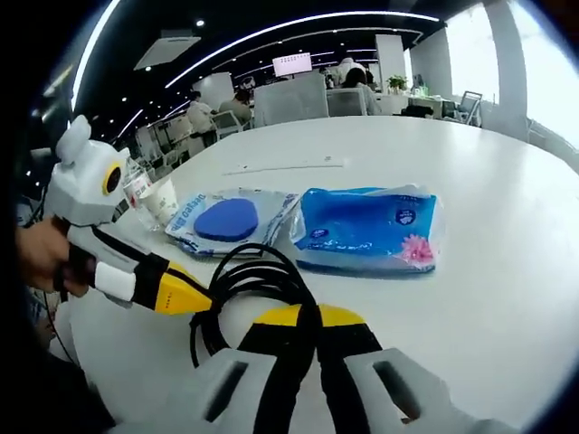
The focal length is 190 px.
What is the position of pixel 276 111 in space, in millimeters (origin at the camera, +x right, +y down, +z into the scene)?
(-175, -675, 1034)

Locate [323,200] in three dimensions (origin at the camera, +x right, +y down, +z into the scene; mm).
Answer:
(19, -21, 191)

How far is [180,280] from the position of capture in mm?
121

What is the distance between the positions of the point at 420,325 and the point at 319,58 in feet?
17.043

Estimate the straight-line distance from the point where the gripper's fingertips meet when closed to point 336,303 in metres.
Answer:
0.035

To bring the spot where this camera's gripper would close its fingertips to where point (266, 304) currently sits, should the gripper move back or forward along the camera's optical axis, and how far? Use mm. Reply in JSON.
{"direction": "forward", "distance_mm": 35}

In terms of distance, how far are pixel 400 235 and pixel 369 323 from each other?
0.281 feet

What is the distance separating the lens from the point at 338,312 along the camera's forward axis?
101 mm

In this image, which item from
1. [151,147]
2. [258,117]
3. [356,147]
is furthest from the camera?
[151,147]

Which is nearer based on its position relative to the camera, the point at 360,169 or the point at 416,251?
the point at 416,251

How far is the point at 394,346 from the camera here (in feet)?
0.366

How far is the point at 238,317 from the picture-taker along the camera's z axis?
156mm

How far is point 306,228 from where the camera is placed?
0.188 meters

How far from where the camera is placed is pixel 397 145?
41.8 cm

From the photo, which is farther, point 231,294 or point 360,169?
point 360,169

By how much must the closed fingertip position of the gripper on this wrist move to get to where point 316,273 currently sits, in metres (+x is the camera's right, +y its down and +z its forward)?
(0.000, -0.004, 0.055)

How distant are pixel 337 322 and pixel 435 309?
0.103 metres

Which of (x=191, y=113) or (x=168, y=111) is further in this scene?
(x=168, y=111)

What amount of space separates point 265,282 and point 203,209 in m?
0.200

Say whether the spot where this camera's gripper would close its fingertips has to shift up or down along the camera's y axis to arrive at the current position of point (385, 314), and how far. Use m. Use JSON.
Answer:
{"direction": "down", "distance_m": 0.022}

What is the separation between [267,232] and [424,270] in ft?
0.581

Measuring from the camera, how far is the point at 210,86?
128.26 inches

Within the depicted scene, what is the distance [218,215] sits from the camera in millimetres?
265

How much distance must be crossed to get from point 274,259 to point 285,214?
6.1 centimetres

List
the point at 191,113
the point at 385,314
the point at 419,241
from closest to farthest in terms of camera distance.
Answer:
the point at 385,314 → the point at 419,241 → the point at 191,113

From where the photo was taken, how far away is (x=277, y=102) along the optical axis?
1.010m

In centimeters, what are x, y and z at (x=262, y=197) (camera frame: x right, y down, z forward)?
(-6.2, -3.5, 27.8)
